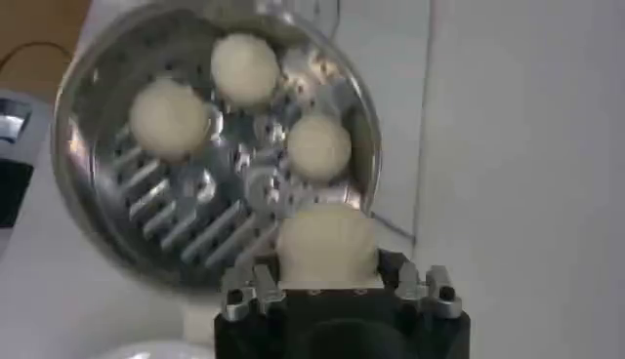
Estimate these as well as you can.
Input: Would you say the spot at pixel (330, 34) lies more than 120 centimetres from where the camera is? (yes/no)
Output: no
Input: Need depth of the spot at pixel (585, 31) from the camera.
Output: The distance between the camera and the spot at pixel (585, 31) comes out to 77.1 centimetres.
Input: Distance of the spot at pixel (55, 92) from the lens?
Output: The spot at pixel (55, 92) has a depth from the camera of 116.2 centimetres.
Input: Does the gap between the lens and the spot at pixel (233, 221) exceed 20 centimetres? (yes/no)
Output: yes
Input: How far into the scene is the spot at pixel (437, 73), counting from the camera?
Output: The spot at pixel (437, 73) lies at roughly 62.6 centimetres from the camera.
Input: How much distance separates the camera from the spot at pixel (593, 239)?
Output: Relative to the camera, the spot at pixel (593, 239) sits at a depth of 66.3 centimetres.
Input: What depth would a depth sensor at the camera report for the spot at pixel (417, 227)?
Output: From the lens, the spot at pixel (417, 227) is about 56.5 centimetres away.
Input: What's the as-the-crow-flies distance from the spot at pixel (417, 227) to the spot at pixel (233, 221)?
Output: As the crow flies, the spot at pixel (417, 227) to the spot at pixel (233, 221) is 33.8 centimetres.
